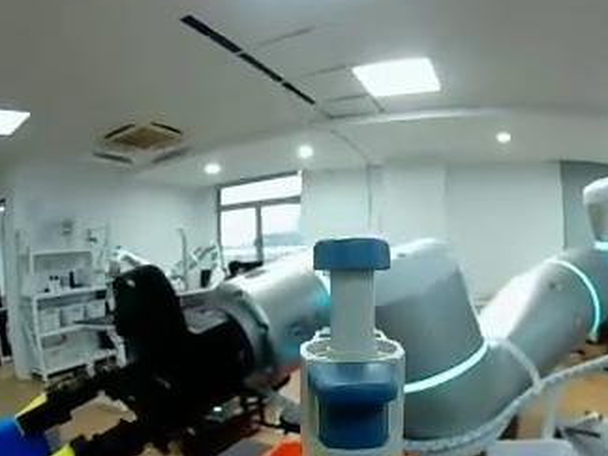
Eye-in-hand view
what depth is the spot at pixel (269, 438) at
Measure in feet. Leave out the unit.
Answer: 7.5
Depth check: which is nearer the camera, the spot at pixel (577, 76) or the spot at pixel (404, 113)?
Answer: spot at pixel (577, 76)
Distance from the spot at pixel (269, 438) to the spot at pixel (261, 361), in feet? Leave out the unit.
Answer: 7.8
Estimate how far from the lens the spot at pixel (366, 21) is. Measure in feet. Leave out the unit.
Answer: 7.5
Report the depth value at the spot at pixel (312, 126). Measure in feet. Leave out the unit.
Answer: 13.4
